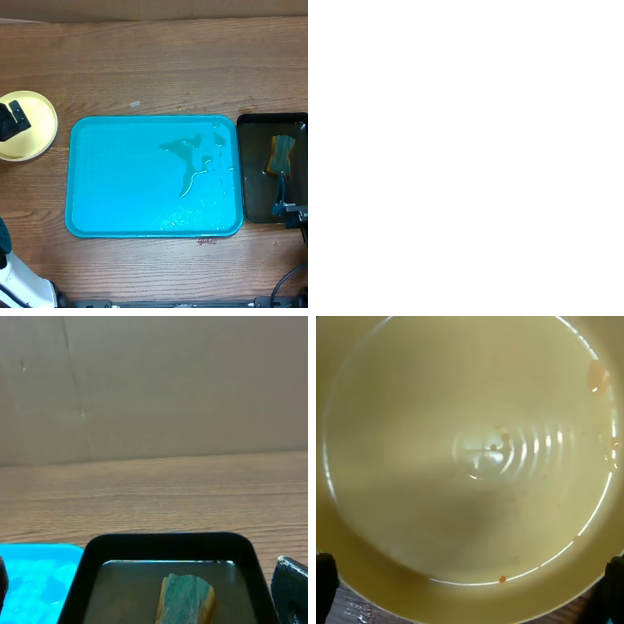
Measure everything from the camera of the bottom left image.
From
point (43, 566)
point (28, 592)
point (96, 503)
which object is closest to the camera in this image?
point (28, 592)

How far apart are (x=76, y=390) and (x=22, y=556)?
0.356m

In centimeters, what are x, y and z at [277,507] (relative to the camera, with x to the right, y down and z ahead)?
(19.1, 5.8, 44.1)

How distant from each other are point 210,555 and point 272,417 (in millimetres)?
386

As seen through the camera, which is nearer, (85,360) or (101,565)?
(101,565)

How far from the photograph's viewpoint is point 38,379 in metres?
0.567

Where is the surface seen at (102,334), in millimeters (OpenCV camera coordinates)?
(-100, -261, 526)

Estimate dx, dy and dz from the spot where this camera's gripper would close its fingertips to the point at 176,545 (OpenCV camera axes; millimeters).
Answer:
(33, 57, 244)

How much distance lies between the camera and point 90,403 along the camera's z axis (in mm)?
593

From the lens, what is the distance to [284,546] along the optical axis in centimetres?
36.3

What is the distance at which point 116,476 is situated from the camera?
1.895 feet

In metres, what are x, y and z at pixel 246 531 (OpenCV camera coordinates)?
(0.129, 0.085, 0.395)

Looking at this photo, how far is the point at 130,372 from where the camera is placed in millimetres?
560

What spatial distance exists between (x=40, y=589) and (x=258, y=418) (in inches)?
20.51

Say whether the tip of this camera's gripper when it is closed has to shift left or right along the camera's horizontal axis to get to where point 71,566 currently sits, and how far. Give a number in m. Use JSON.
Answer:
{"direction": "left", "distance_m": 0.099}

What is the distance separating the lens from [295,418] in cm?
60.3

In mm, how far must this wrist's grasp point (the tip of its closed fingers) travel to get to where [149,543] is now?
251

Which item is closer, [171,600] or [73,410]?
[171,600]

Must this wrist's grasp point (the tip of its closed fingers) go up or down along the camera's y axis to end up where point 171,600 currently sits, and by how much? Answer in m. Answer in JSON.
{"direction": "down", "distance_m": 0.090}

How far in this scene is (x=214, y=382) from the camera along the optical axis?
568mm

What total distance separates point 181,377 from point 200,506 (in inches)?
10.58

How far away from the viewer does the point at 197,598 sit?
265 mm

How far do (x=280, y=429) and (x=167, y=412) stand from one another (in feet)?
0.819

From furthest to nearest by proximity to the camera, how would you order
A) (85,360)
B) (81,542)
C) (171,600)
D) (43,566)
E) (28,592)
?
1. (85,360)
2. (81,542)
3. (43,566)
4. (28,592)
5. (171,600)

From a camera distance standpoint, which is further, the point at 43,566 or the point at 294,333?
the point at 294,333

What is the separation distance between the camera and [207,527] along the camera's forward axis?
1.342 feet
